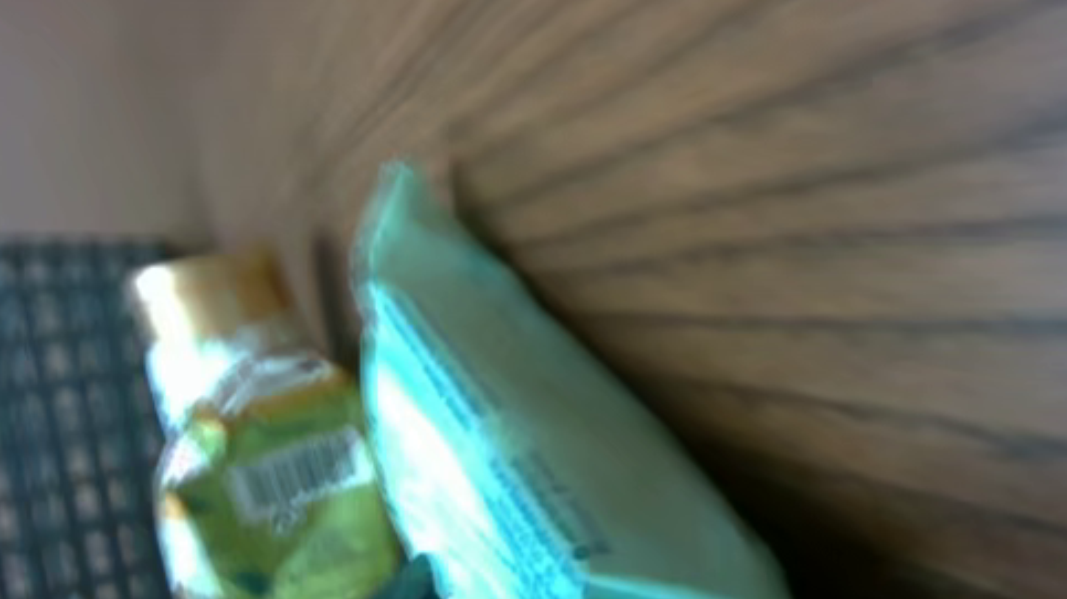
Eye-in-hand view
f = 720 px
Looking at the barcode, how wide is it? 1.8 centimetres
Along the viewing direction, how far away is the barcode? 21.4 centimetres
